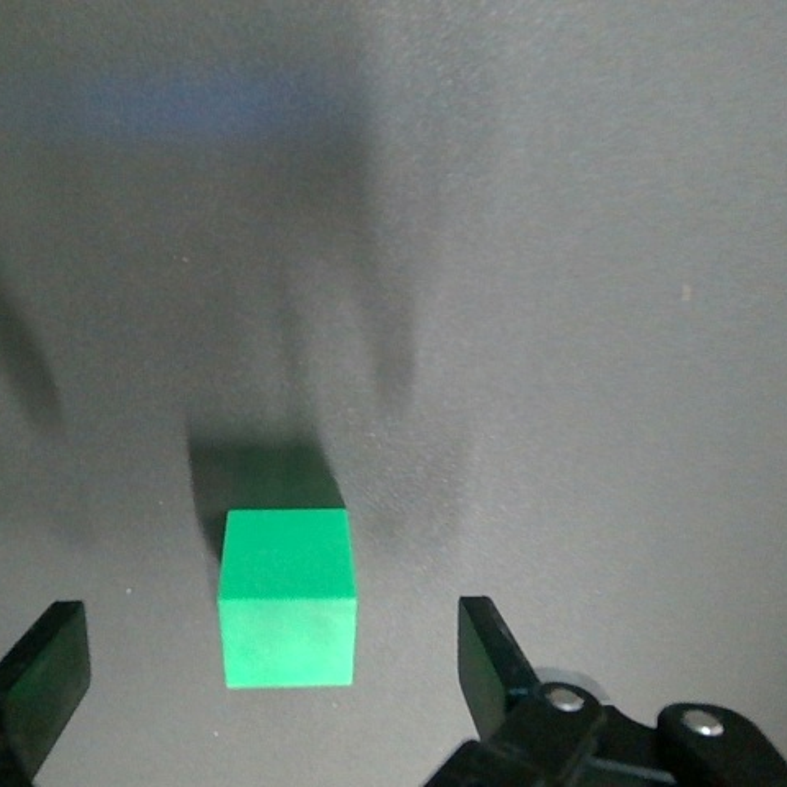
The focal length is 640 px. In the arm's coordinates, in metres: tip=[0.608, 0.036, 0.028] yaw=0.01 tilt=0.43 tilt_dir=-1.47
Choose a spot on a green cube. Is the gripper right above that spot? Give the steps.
Green cube: at (289, 595)
Spot straight below the gripper: (275, 639)
Gap right in the image: about 0.005 m
Gap up in the image: about 0.014 m
Image right, in the arm's axes = (cos(yaw), sin(yaw)) = (cos(0.01), sin(0.01)) = (1.000, 0.010)
Image up, in the arm's axes = (-sin(yaw), cos(yaw)) = (-0.010, 1.000)
Move = gap right * image right + gap up * image up = 0.005 * (1.000, 0.010) + 0.014 * (-0.010, 1.000) = (0.005, 0.014) m
New position = tip + move = (0.608, 0.036) + (0.005, 0.014) = (0.613, 0.050) m
Length of the move = sqrt(0.005^2 + 0.014^2) = 0.015 m
Lined up (within 0.02 m)? 0.015 < 0.02, so yes
